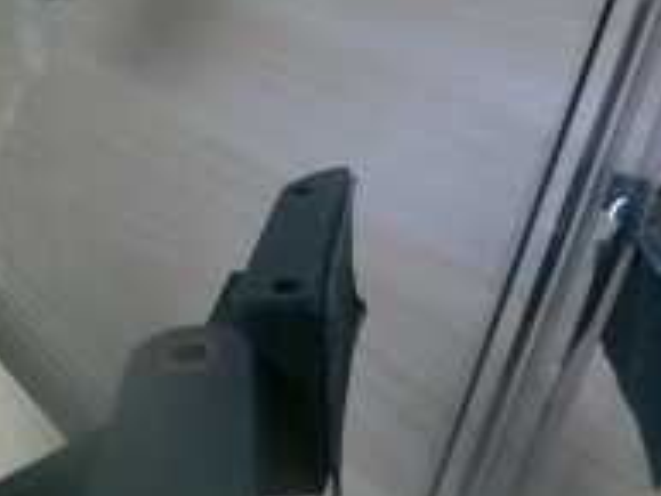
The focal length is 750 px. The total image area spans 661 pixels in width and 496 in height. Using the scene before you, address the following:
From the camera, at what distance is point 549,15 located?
120 millimetres

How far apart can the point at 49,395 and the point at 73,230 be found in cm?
4.1

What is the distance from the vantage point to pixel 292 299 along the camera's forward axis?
2.79 inches

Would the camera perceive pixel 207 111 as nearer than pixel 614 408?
No

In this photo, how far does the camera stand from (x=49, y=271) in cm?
20.4

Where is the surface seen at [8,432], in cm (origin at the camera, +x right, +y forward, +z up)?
(-7.5, 18.8, -4.3)

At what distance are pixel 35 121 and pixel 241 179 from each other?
3.38 inches

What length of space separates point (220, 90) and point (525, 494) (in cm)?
11.8

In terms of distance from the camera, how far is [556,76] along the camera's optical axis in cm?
11.3

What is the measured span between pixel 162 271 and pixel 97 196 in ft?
0.11

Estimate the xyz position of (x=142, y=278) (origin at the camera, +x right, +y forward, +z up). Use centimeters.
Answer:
(-4.4, 18.2, -0.7)

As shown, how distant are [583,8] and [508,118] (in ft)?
0.07

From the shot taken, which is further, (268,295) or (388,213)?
(388,213)

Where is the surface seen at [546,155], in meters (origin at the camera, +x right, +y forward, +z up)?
(0.033, 0.109, 0.014)

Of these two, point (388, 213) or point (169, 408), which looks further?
point (388, 213)

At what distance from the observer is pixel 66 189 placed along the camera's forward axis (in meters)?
0.21

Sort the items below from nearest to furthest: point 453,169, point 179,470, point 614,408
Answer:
point 179,470, point 614,408, point 453,169

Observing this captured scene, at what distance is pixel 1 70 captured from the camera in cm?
24.1

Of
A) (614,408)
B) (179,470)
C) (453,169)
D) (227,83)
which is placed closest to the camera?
(179,470)

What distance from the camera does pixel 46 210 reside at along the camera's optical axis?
8.26 inches

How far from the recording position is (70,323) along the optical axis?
19.5 cm

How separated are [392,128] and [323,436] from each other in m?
0.08

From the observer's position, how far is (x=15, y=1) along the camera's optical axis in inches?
9.81
